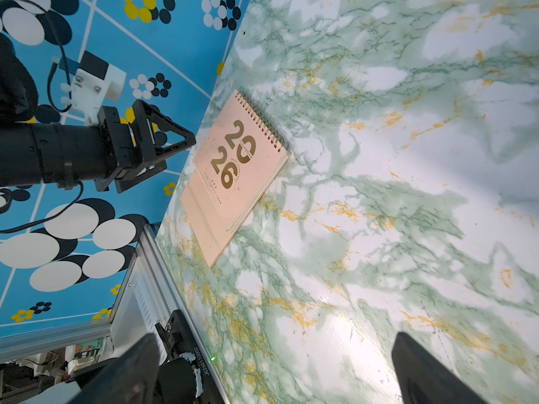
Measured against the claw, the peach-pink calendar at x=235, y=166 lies left.
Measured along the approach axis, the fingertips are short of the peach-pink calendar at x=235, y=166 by 27 cm.
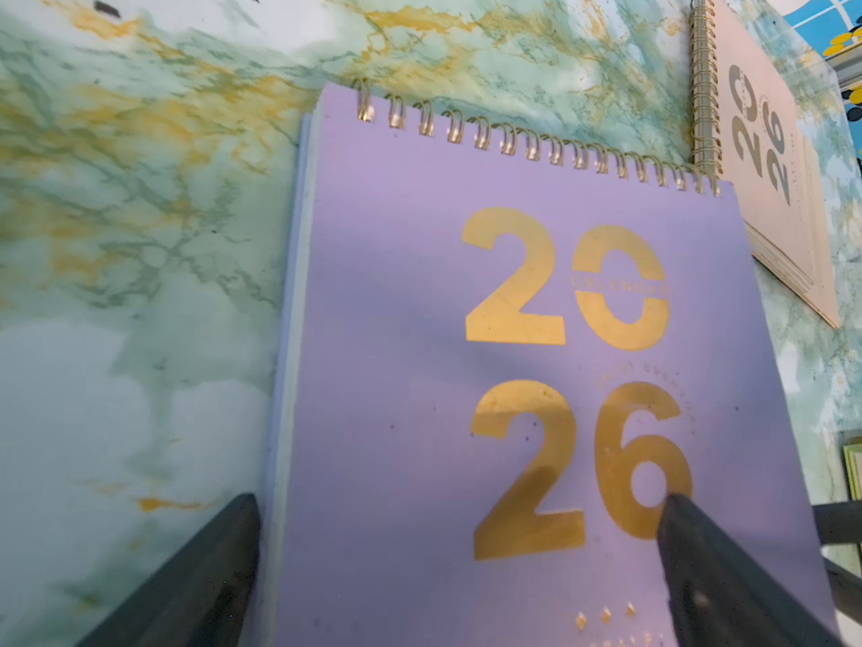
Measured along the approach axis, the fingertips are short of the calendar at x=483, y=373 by 3 cm.
